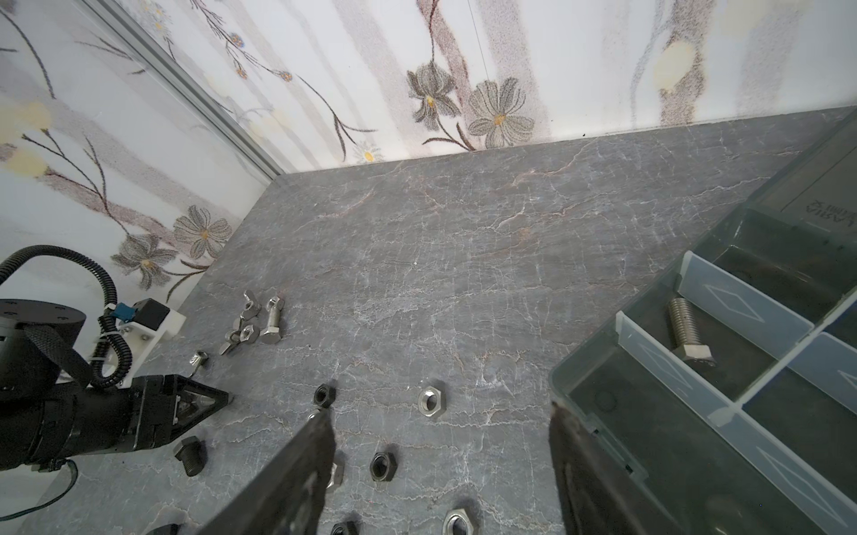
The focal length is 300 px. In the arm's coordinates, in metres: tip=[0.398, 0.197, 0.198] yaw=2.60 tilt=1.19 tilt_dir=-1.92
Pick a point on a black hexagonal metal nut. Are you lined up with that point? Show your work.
Black hexagonal metal nut: at (382, 467)
Spot straight below the gripper: (541, 480)
Offset right in the image ≈ -0.141 m
Offset up in the image ≈ 0.013 m
Image right, in the arm's axes = (cos(yaw), sin(yaw)) = (cos(2.60), sin(2.60)) = (-0.857, 0.516)
Image up, in the arm's axes = (-sin(yaw), cos(yaw)) = (-0.516, -0.857)
Move = offset right × image right + offset up × image up = -0.141 × (-0.857, 0.516) + 0.013 × (-0.516, -0.857) = (0.114, -0.084) m
Goal = tip + move = (0.398, 0.197) + (0.114, -0.084) = (0.512, 0.113) m
Length of the move = √(0.114² + (-0.084)²) = 0.142 m
Lined up (within 0.02 m)? 0.142 ≥ 0.02, so no
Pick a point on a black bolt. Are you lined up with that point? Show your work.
Black bolt: at (189, 450)
Spot straight below the gripper: (541, 480)
Offset right in the image ≈ -0.408 m
Offset up in the image ≈ 0.040 m
Image right, in the arm's axes = (cos(yaw), sin(yaw)) = (cos(2.60), sin(2.60)) = (-0.857, 0.516)
Image up, in the arm's axes = (-sin(yaw), cos(yaw)) = (-0.516, -0.857)
Move = offset right × image right + offset up × image up = -0.408 × (-0.857, 0.516) + 0.040 × (-0.516, -0.857) = (0.329, -0.245) m
Goal = tip + move = (0.398, 0.197) + (0.329, -0.245) = (0.727, -0.048) m
Length of the move = √(0.329² + (-0.245)²) = 0.410 m
Lined up (within 0.02 m)? 0.410 ≥ 0.02, so no
